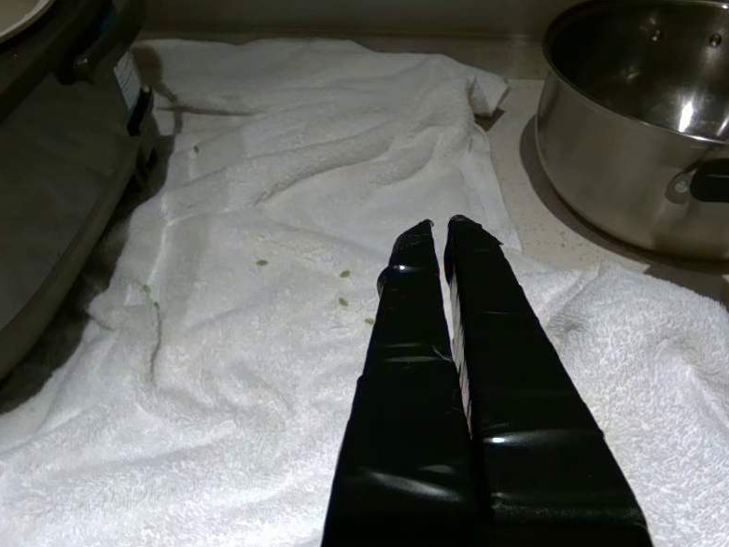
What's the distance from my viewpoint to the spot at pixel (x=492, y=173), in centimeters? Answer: About 49.3 cm.
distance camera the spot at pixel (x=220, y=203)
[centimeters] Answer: About 47.4 cm.
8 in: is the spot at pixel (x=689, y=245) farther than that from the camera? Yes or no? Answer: Yes.
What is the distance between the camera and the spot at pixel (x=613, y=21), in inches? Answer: About 19.2 in.
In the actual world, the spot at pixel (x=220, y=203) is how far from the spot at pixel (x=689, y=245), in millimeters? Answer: About 341 mm.
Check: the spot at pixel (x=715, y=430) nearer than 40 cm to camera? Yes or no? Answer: Yes.
